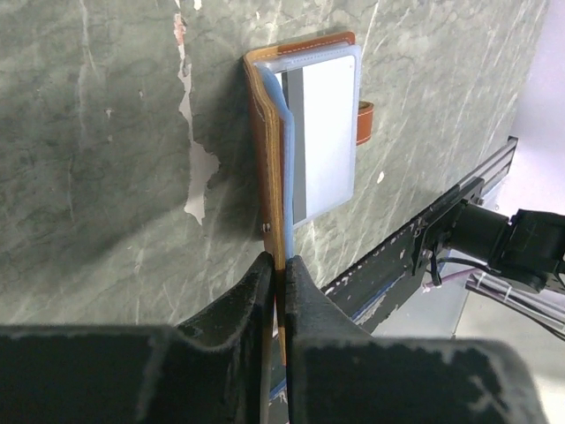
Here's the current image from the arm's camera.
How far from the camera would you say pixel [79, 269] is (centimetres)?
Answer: 14.6 centimetres
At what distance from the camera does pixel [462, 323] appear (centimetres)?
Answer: 102.9 centimetres
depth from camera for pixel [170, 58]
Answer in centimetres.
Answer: 14.3 centimetres
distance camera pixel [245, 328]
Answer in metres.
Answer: 0.079 metres
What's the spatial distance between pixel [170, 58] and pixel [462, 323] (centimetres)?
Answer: 110.0 centimetres
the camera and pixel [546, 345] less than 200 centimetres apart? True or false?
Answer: True
